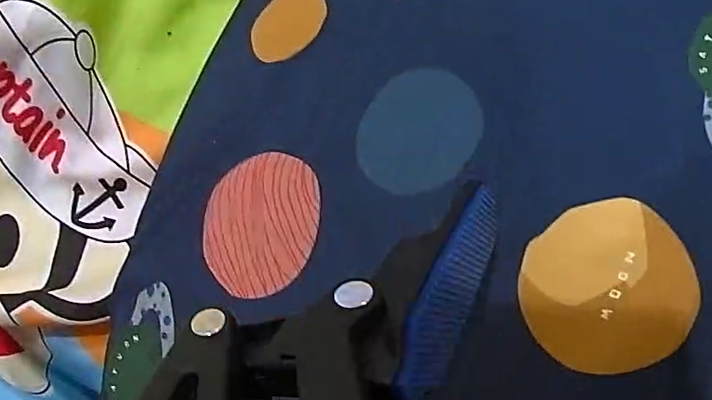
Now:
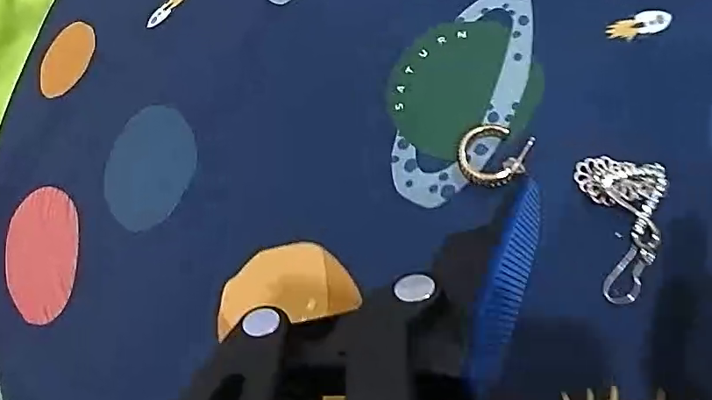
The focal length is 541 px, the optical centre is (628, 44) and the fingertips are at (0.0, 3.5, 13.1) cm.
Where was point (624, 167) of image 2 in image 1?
out of view
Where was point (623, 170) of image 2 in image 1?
out of view
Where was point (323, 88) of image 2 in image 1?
[624, 53]
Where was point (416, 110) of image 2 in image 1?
out of view
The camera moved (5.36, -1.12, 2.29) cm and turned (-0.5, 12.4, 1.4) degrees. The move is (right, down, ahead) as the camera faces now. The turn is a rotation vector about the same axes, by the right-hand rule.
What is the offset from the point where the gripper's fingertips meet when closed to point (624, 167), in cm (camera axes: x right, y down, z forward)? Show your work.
In image 1: out of view, so can't triangulate
Depth: about 14.8 cm
Right of the camera = (x - centre x) * depth / focal length = (624 - 628) * 14.8 / 541 = -0.1 cm
Down from the camera = (y - centre y) * depth / focal length = (167 - 44) * 14.8 / 541 = 3.4 cm
From the fingertips = (right, down, depth) - fingertips = (-0.1, 3.4, 14.8) - (0.0, 3.5, 13.1) = (-0.1, -0.1, 1.7) cm
Between the fingers? no
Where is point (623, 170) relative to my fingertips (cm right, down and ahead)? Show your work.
In image 1: out of view, so can't triangulate
Depth: about 14.8 cm
Right of the camera = (x - centre x) * depth / focal length = (623 - 628) * 14.8 / 541 = -0.1 cm
Down from the camera = (y - centre y) * depth / focal length = (170 - 44) * 14.8 / 541 = 3.4 cm
From the fingertips = (right, down, depth) - fingertips = (-0.1, 3.4, 14.8) - (0.0, 3.5, 13.1) = (-0.1, -0.1, 1.7) cm
Between the fingers? no
